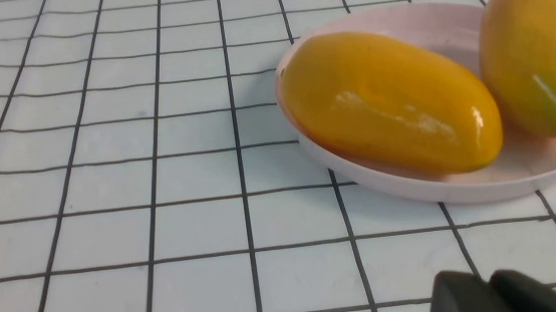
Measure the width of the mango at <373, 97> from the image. 6.3 cm.
